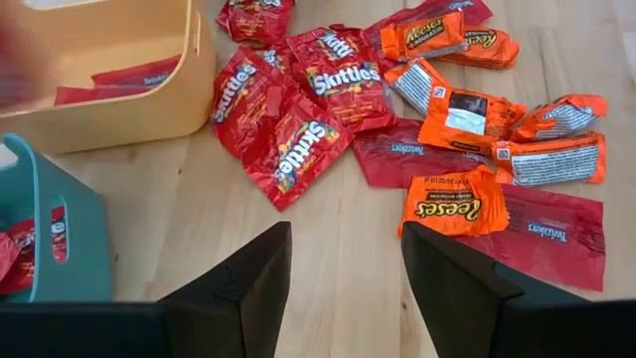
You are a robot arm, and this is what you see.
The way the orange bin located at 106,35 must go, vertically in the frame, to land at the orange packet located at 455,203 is down.
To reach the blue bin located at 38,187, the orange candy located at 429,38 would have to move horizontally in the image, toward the left.
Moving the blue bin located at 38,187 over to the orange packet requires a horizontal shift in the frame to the right.
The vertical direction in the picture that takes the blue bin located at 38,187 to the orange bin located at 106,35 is up.
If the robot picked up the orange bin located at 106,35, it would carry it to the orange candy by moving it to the right in the frame.
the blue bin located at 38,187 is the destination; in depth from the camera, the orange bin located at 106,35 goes closer
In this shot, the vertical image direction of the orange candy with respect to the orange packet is up.
